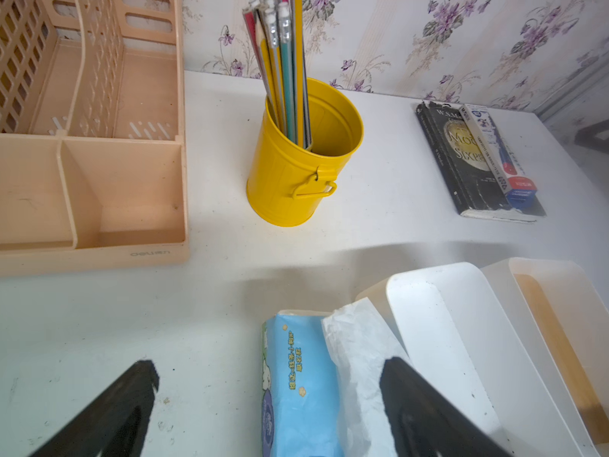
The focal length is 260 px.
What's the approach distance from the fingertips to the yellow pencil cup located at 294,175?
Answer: 16 cm
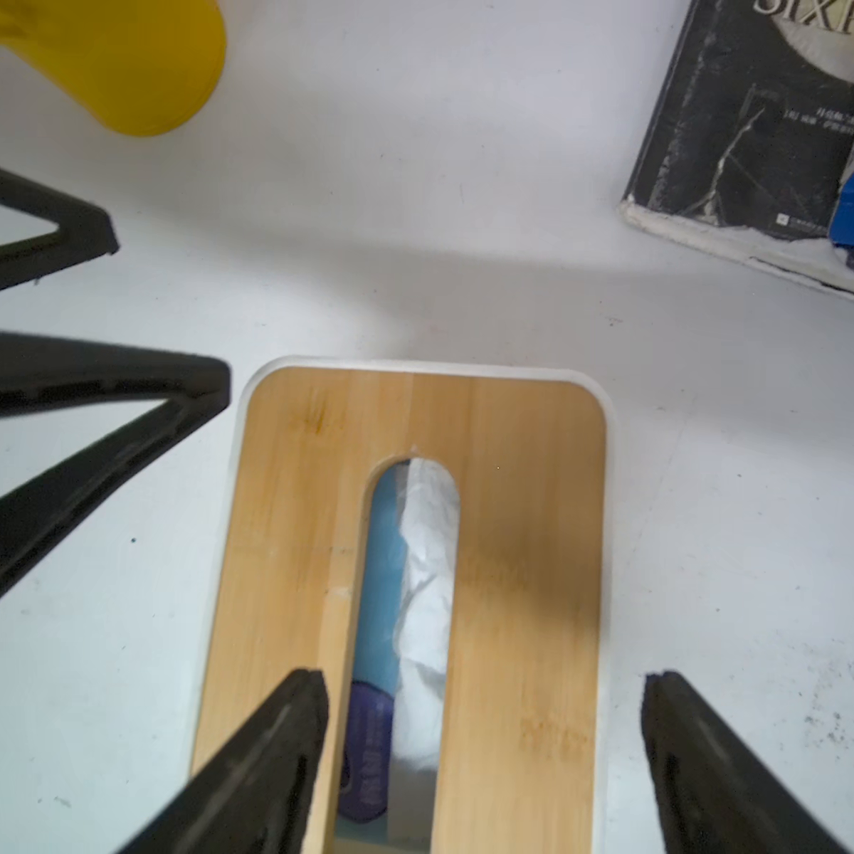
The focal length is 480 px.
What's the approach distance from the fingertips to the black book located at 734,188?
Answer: 17 cm
